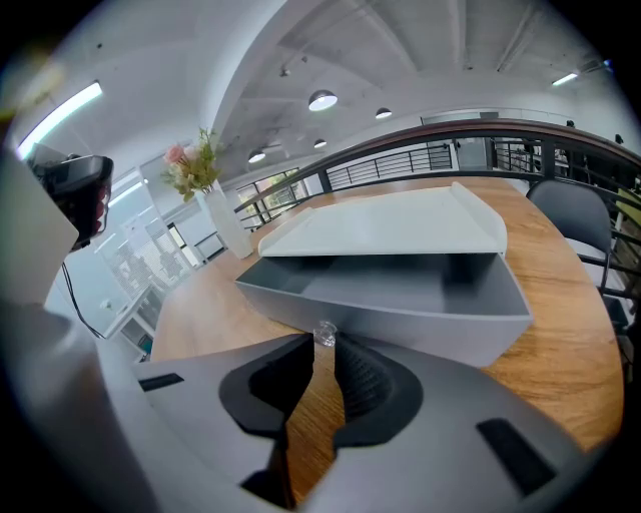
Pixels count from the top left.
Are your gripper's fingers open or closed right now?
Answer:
My gripper is partly open, with a gap between its two fingers.
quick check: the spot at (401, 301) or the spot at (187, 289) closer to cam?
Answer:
the spot at (401, 301)
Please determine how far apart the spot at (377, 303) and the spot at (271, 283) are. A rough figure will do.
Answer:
13 cm
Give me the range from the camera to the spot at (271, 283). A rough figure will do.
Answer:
20 cm
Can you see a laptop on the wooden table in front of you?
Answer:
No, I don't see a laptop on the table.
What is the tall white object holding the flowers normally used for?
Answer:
It's a vase, which is normally used for holding and displaying flowers.
